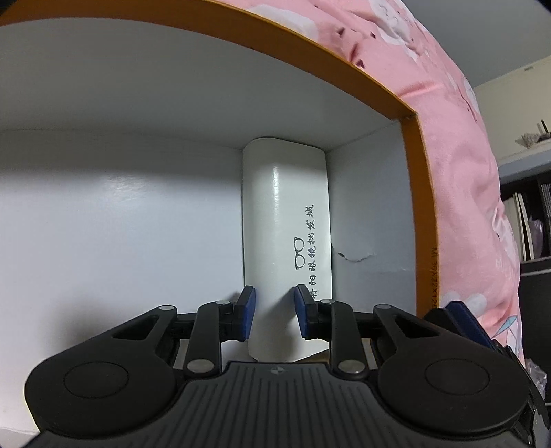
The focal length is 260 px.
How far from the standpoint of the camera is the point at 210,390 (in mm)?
51

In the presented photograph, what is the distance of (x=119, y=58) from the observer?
75mm

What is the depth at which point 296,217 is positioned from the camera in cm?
17.9

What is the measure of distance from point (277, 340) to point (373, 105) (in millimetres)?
159

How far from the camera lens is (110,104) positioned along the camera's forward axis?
108mm

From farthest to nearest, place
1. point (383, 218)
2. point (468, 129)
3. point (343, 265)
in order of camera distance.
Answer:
point (468, 129), point (343, 265), point (383, 218)

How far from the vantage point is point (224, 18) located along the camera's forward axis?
6.7 cm

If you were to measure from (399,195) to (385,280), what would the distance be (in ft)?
0.19

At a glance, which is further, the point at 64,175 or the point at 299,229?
the point at 299,229

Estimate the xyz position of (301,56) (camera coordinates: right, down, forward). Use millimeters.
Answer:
(10, -74, 91)

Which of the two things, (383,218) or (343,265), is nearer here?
(383,218)

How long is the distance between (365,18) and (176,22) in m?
0.52

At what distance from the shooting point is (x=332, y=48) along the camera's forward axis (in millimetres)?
216

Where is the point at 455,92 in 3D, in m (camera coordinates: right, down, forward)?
(0.689, -0.532, 0.705)

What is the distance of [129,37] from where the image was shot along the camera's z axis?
0.214 ft

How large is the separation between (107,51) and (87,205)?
0.09 m

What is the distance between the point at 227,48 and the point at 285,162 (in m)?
0.10

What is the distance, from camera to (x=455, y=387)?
4.3 cm

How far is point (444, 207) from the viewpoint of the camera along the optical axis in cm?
19.5

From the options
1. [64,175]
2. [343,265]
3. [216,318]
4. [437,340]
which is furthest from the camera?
[343,265]

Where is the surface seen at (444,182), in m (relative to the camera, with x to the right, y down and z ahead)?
(0.154, -0.044, 0.197)

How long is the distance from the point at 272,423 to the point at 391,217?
147 mm

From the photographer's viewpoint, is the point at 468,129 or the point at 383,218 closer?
the point at 383,218
